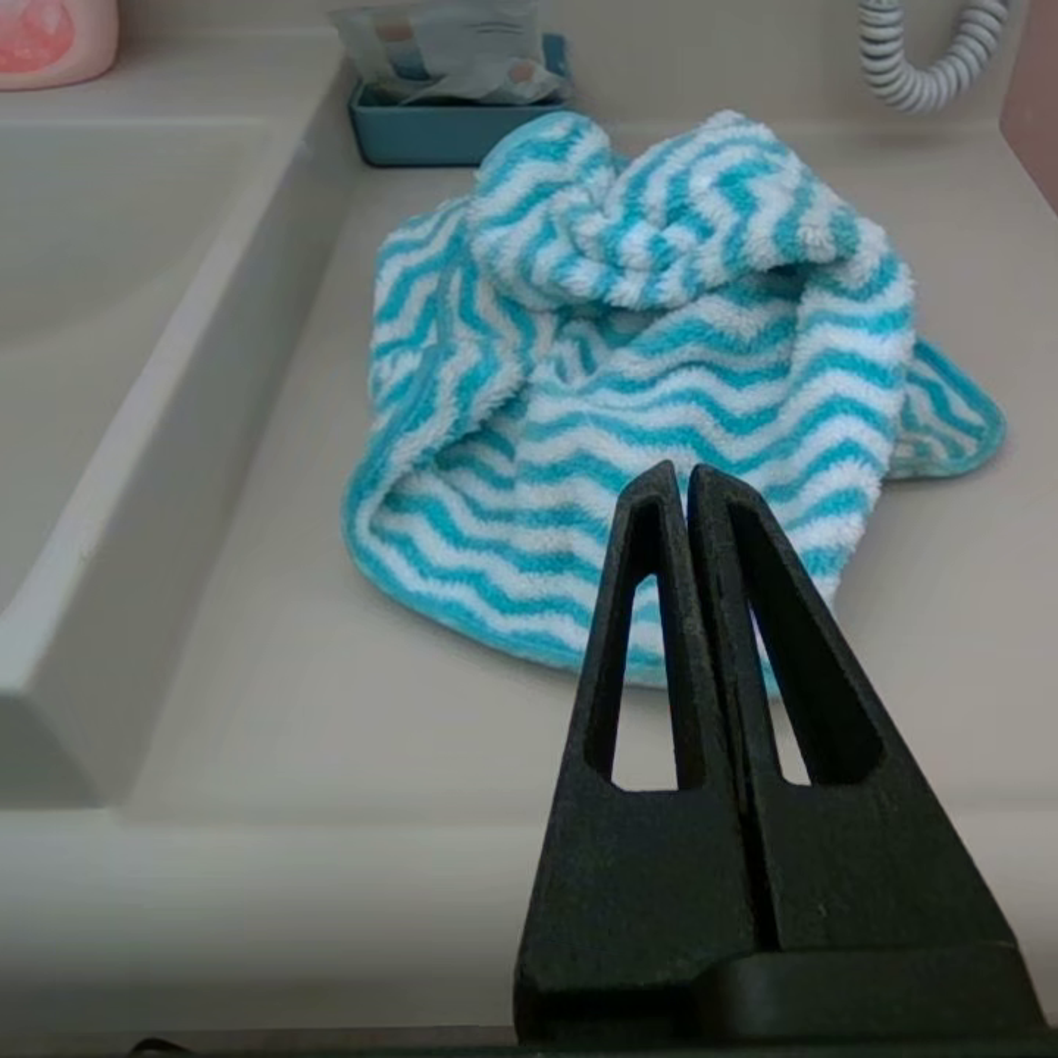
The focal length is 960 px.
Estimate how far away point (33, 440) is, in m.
0.429
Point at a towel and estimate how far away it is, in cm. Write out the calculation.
Position in the image: (650, 354)
Endpoints: (401, 603), (848, 204)
Size in the image = √((848 - 401)² + (603 - 204)²) = 599 px
Physical size ≈ 19.1 cm
Distance = focal length · physical size / size in the image = 960 · 19.1 / 599 = 30.6 cm
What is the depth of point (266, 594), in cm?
31.6
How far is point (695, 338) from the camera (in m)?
0.324
